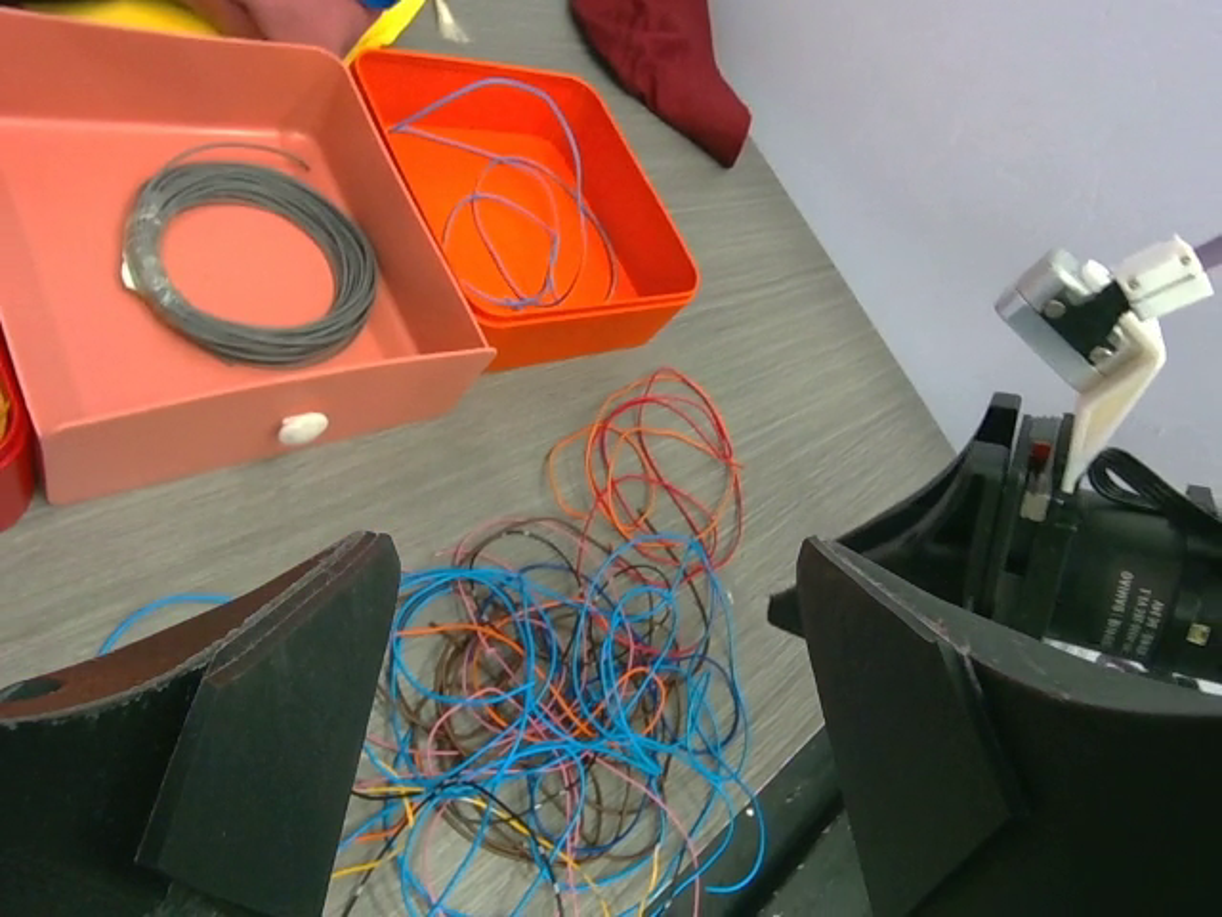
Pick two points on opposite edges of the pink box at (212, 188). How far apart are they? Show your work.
Actual span: about 20.4 cm
Endpoints: (178, 37), (273, 456)
Apparent span = sqrt((273 - 178)^2 + (456 - 37)^2) = 430 px
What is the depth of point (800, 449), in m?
0.567
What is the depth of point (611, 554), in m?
0.424
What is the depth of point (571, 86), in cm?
51.5
